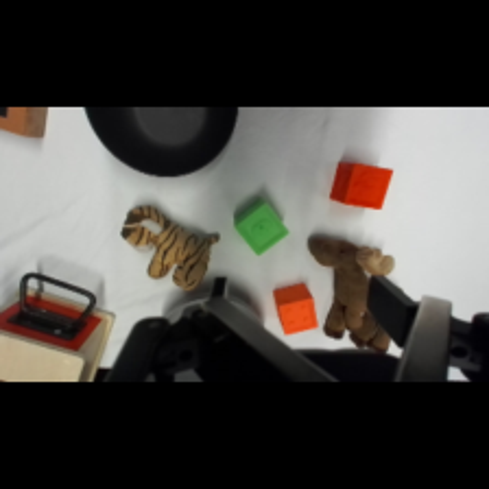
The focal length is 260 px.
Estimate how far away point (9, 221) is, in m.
0.381
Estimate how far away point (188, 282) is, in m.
0.349
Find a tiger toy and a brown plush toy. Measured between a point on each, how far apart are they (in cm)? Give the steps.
Tiger toy: pixel (169, 245), depth ≈ 35.4 cm
Brown plush toy: pixel (350, 287), depth ≈ 40.6 cm
Gap in the image plane ≈ 27.1 cm
Depth gap = 40.6 - 35.4 = 5.2 cm
Total distance = √(gap in the image plane² + depth gap²) = √(27.1² + 5.2²) = 27.6 cm
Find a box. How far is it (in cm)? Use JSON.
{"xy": [55, 306], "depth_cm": 41.3}
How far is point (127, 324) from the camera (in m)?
0.444
